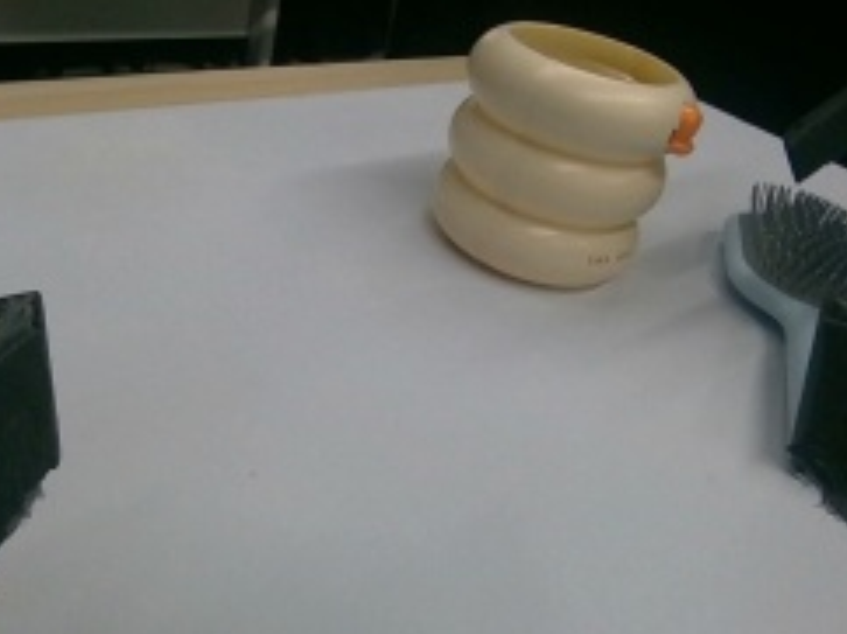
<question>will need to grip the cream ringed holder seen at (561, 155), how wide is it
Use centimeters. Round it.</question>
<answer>10 cm</answer>
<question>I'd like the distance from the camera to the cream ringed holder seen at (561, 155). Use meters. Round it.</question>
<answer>0.32 m</answer>
